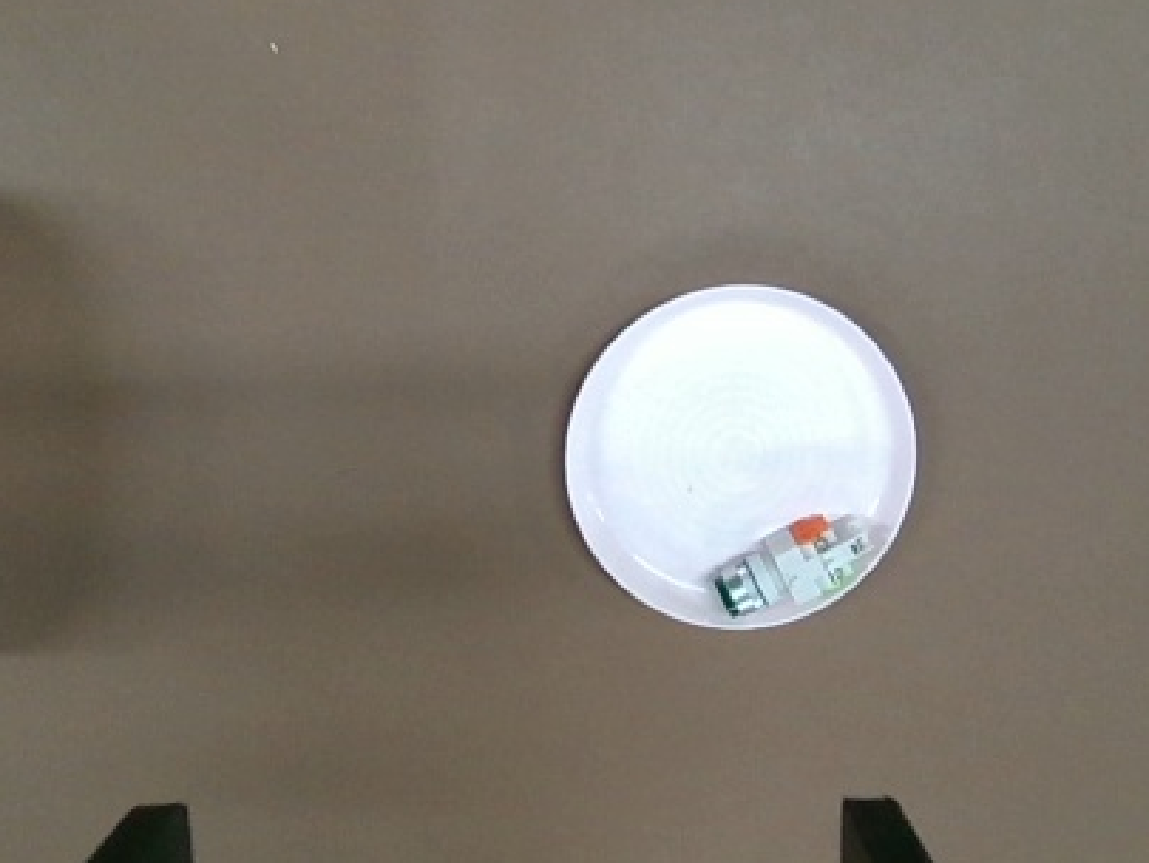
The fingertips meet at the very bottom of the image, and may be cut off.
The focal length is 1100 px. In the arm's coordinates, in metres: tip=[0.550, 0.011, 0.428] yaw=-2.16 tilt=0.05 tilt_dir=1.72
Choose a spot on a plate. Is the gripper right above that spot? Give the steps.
Plate: pixel (727, 421)
Where the gripper would land: (593, 414)
Offset right in the picture ≈ 0.072 m
Offset up in the picture ≈ -0.006 m
Picture right, in the arm's axes = (cos(yaw), sin(yaw)) = (cos(-2.16), sin(-2.16)) = (-0.556, -0.831)
Picture up, in the arm's axes = (-sin(yaw), cos(yaw)) = (0.831, -0.556)
Move = offset right × picture right + offset up × picture up = 0.072 × (-0.556, -0.831) + (-0.006) × (0.831, -0.556) = (-0.045, -0.056) m
Target = tip + move = (0.550, 0.011) + (-0.045, -0.056) = (0.505, -0.045) m
Length of the move = √((-0.045)² + (-0.056)²) = 0.072 m
Lined up (within 0.02 m)? 0.072 ≥ 0.02, so no
